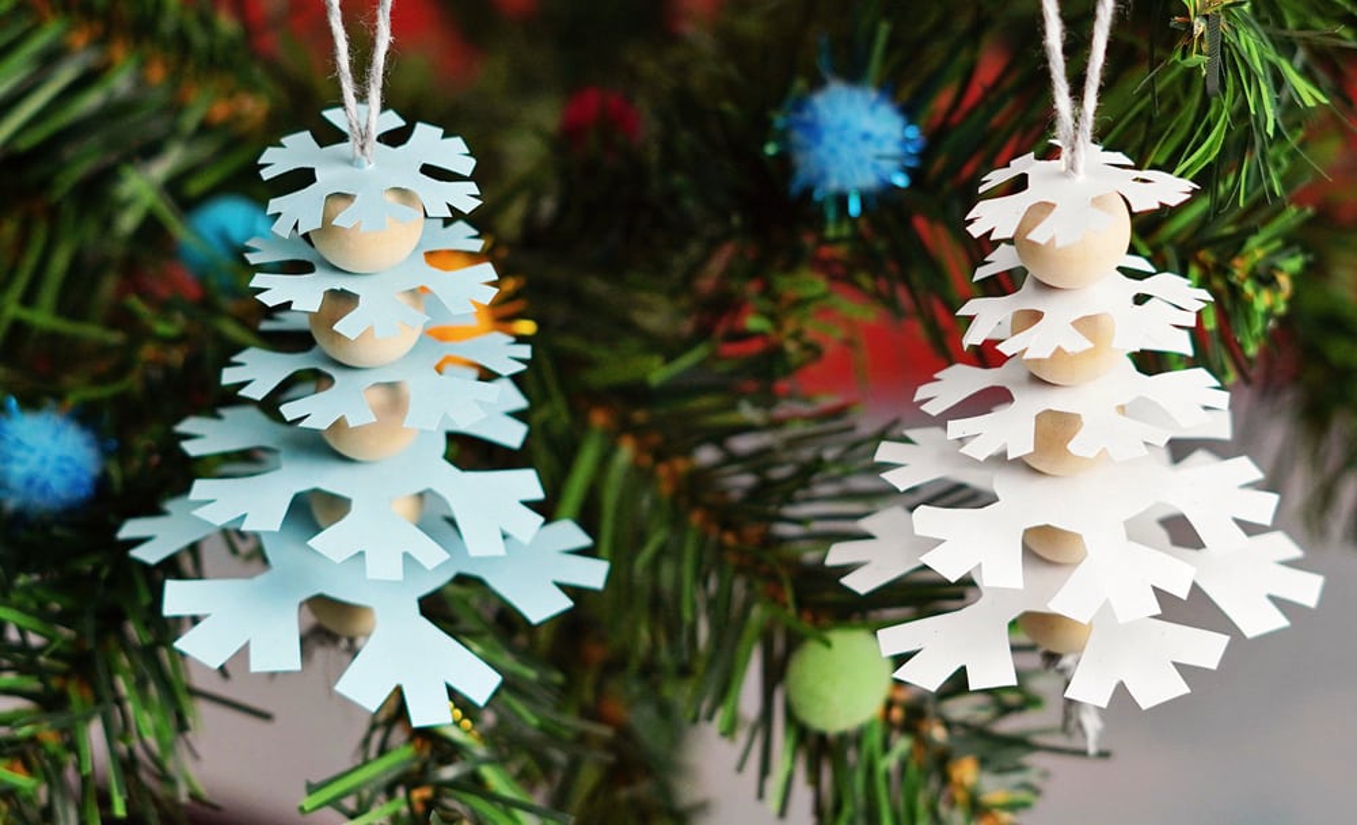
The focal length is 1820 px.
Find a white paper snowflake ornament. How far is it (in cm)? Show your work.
Location: (1075, 471)
Endpoints: (1075, 699), (1099, 149)
Apparent span = √((1099 - 1075)² + (699 - 149)²) = 551 px
True span ≈ 9.2 cm
Depth = focal length × true span / apparent span = 1820 × 9.2 / 551 = 30.4 cm
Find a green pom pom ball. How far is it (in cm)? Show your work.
Location: (837, 680)
Endpoints: (797, 717), (877, 646)
Apparent span = √((877 - 797)² + (717 - 646)²) = 107 px
True span ≈ 2.0 cm
Depth = focal length × true span / apparent span = 1820 × 2.0 / 107 = 34.0 cm
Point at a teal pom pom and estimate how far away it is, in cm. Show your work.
Location: (850, 144)
Endpoints: (783, 136), (920, 151)
Apparent span = √((920 - 783)² + (151 - 136)²) = 138 px
True span ≈ 2.8 cm
Depth = focal length × true span / apparent span = 1820 × 2.8 / 138 = 36.9 cm
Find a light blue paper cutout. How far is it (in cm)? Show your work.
Location: (310, 463)
Endpoints: (364, 702), (386, 116)
Apparent span = √((386 - 364)² + (702 - 116)²) = 586 px
True span ≈ 10.1 cm
Depth = focal length × true span / apparent span = 1820 × 10.1 / 586 = 31.4 cm
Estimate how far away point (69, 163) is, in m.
0.403
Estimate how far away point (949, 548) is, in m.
0.301
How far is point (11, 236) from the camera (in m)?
0.407
